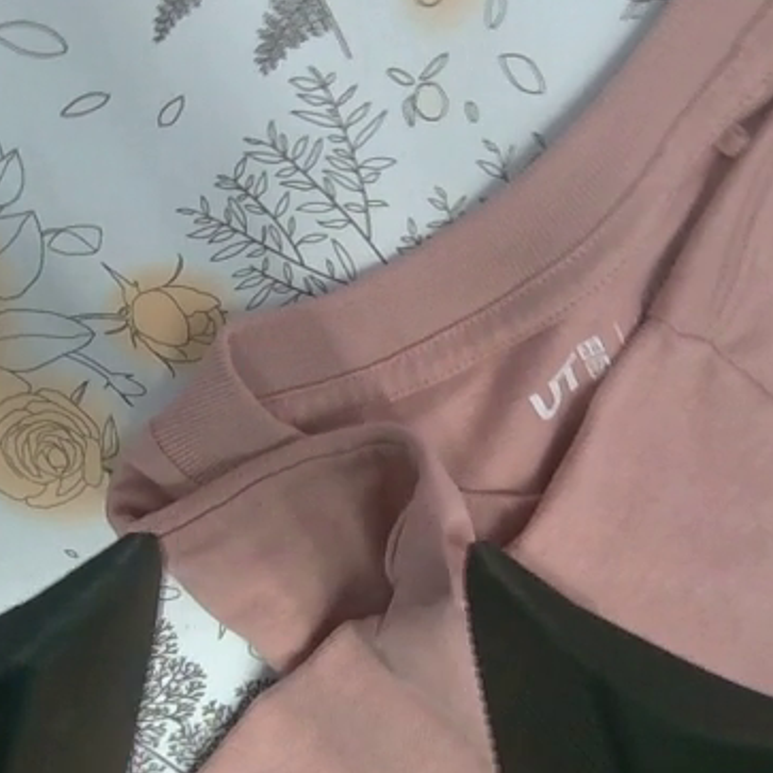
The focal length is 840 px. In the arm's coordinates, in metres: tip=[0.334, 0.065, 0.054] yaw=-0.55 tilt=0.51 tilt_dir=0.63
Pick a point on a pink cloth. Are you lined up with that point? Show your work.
Pink cloth: at (701, 373)
Going straight down, the gripper lands at: (280, 494)
Gap right in the picture ~ 0.100 m
Gap up in the picture ~ 0.018 m
Picture right, in the arm's axes = (cos(yaw), sin(yaw)) = (cos(-0.55), sin(-0.55)) = (0.853, -0.523)
Picture up, in the arm's axes = (-sin(yaw), cos(yaw)) = (0.523, 0.853)
Move = gap right * picture right + gap up * picture up = 0.100 * (0.853, -0.523) + 0.018 * (0.523, 0.853) = (0.095, -0.037) m
Goal = tip + move = (0.334, 0.065) + (0.095, -0.037) = (0.429, 0.028) m
Distance to move = sqrt(0.095**2 + (-0.037)**2) = 0.102 m
Lined up (within 0.02 m)? 0.102 >= 0.02, so no
